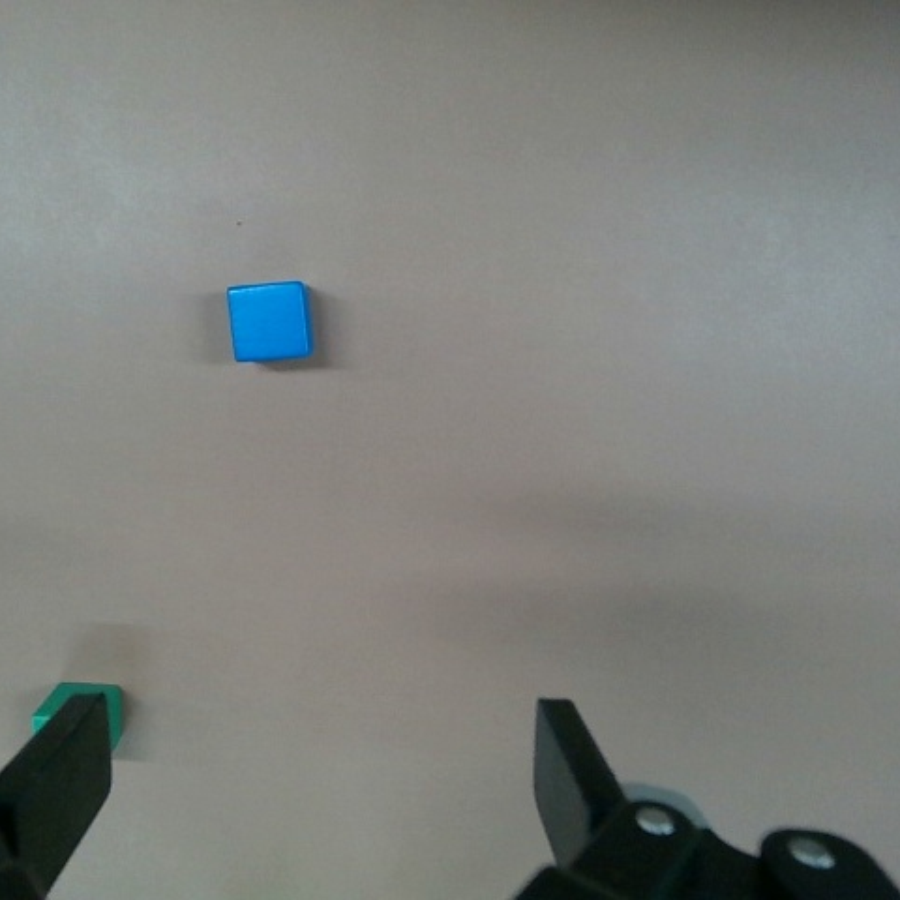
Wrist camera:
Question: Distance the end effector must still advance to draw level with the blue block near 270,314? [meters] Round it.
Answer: 0.33

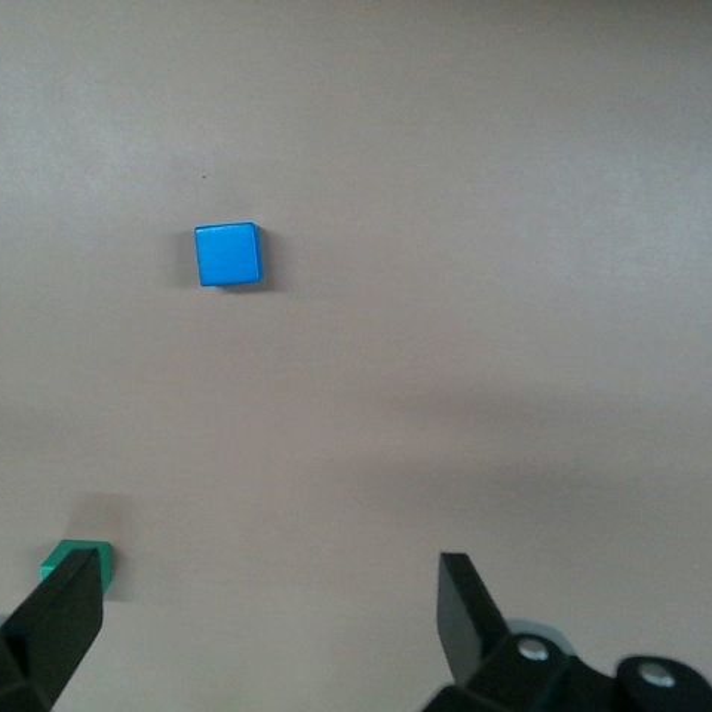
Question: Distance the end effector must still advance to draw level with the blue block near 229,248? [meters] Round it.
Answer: 0.33

